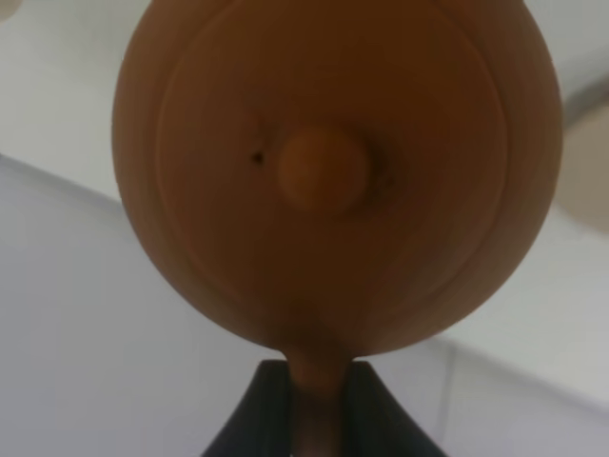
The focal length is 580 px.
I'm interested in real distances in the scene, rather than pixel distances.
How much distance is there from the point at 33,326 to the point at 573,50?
34.1 centimetres

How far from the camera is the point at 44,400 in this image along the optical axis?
1.216 ft

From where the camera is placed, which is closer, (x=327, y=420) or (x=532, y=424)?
(x=327, y=420)

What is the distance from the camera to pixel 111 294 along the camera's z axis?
38.1 cm

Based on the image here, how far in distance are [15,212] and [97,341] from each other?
0.10 meters

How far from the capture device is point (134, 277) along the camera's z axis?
0.38m

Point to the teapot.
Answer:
(333, 171)

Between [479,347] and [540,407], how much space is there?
0.197ft

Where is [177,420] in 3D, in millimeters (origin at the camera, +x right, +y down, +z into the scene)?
(-83, 128, 385)

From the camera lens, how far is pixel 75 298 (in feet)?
1.24

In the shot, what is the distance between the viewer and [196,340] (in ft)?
1.28

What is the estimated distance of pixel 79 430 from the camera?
1.217 feet

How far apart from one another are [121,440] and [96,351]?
59 mm

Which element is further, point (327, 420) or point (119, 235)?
point (119, 235)

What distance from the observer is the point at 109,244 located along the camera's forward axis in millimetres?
376

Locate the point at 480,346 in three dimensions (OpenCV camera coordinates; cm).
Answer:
(11.8, 8.0, 38.9)

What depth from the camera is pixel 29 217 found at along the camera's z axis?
0.37 m
